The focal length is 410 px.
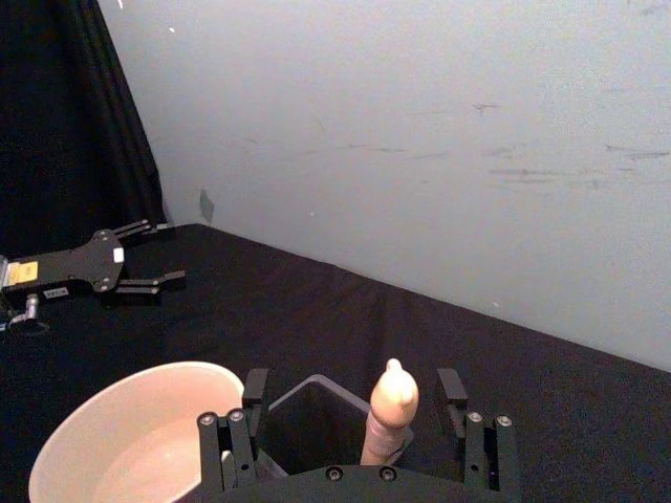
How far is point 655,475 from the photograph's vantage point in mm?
265

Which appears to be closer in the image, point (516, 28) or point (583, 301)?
point (516, 28)

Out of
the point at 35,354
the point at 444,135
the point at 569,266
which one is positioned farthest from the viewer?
the point at 35,354

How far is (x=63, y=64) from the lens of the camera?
2.798 feet

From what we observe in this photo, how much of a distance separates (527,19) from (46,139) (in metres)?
0.923

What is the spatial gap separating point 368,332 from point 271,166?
330 mm

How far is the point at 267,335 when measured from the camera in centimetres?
46.8

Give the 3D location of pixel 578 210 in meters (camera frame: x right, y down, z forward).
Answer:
(0.210, -0.036, 0.352)

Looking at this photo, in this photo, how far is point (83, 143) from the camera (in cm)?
90.3

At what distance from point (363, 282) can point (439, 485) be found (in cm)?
45.5

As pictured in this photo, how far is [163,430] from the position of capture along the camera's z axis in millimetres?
318

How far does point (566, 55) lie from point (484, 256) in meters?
0.198

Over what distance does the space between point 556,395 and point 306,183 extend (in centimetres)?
40.9

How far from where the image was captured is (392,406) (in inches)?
5.78

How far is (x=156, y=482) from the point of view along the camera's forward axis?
0.289m

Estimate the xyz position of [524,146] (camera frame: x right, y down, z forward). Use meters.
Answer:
(0.169, -0.094, 0.364)

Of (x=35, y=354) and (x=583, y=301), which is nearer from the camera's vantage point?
(x=583, y=301)

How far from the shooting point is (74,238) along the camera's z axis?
0.926 meters

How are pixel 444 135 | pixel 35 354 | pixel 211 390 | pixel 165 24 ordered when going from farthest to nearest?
pixel 165 24 → pixel 35 354 → pixel 444 135 → pixel 211 390

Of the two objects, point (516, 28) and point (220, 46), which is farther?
point (220, 46)

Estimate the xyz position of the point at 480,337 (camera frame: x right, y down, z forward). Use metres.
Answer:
(0.147, 0.086, 0.409)

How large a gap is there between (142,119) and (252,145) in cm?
42.8

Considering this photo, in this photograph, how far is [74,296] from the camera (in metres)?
0.373
